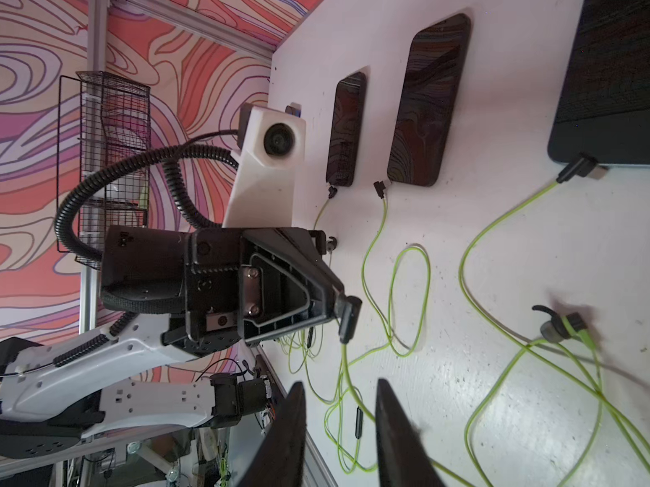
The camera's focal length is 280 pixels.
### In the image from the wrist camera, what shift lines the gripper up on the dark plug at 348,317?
Right 0.2 centimetres, then up 0.3 centimetres

